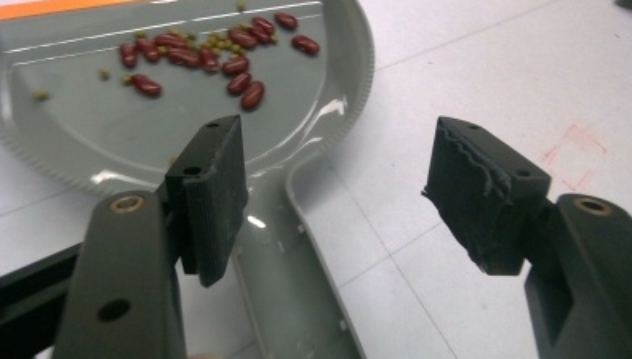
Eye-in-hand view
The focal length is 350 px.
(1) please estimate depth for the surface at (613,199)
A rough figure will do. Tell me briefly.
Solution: Close to 19 cm.
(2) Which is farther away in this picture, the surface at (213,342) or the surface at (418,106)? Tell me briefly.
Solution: the surface at (418,106)
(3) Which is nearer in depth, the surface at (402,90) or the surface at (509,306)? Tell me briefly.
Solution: That's the surface at (509,306).
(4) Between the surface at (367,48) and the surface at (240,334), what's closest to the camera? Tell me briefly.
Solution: Pretty sure it's the surface at (240,334).
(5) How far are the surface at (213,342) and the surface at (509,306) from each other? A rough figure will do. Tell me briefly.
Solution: Around 13 cm.
